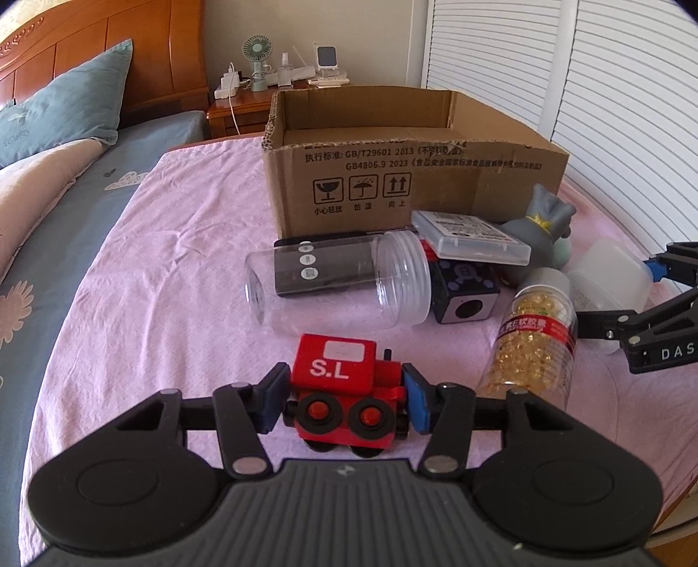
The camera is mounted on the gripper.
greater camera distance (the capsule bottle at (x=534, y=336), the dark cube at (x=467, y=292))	dark cube
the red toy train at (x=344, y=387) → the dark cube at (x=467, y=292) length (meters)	0.09
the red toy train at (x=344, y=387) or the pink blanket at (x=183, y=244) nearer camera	red toy train
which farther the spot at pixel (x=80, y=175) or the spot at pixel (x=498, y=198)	spot at pixel (x=80, y=175)
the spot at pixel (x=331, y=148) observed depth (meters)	0.19
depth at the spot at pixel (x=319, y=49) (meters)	0.85
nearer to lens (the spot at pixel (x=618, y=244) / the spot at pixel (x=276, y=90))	spot at pixel (x=618, y=244)
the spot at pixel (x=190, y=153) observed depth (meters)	0.39
